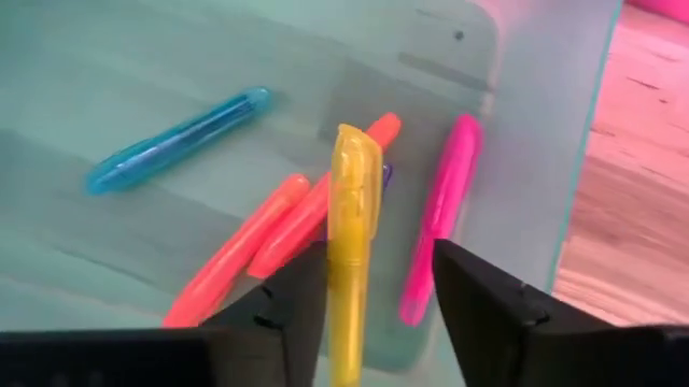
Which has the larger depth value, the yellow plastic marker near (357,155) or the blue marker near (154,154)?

the blue marker

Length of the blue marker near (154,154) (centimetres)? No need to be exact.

9 cm

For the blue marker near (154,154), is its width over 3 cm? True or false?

false

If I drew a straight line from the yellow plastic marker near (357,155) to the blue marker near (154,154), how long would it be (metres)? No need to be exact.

0.10 m

